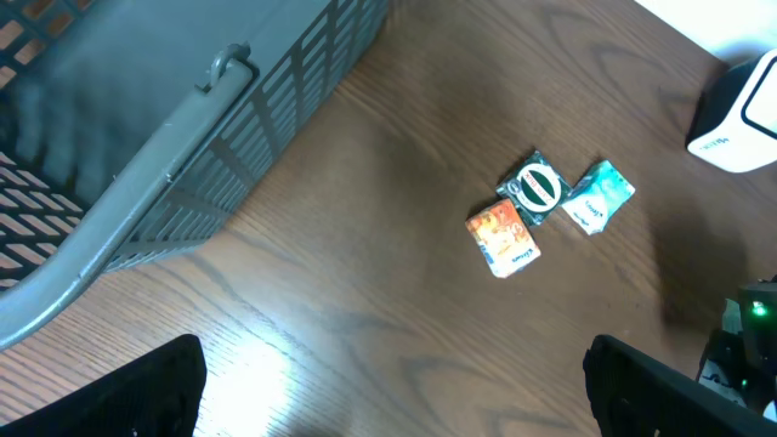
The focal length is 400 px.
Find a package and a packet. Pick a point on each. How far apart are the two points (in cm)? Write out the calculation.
Package: at (498, 228), depth ≈ 42.9 cm
Packet: at (602, 192), depth ≈ 45.1 cm
Offset across the image ≈ 13.4 cm
Depth offset = 45.1 − 42.9 = 2.2 cm
Straight-line distance = √(offset across the image² + depth offset²) = √(13.4² + 2.2²) = 13.6 cm
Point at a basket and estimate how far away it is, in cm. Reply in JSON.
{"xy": [81, 231], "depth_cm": 16.4}
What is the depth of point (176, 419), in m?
0.09
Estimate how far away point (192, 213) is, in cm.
28.2
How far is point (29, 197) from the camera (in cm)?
34.4
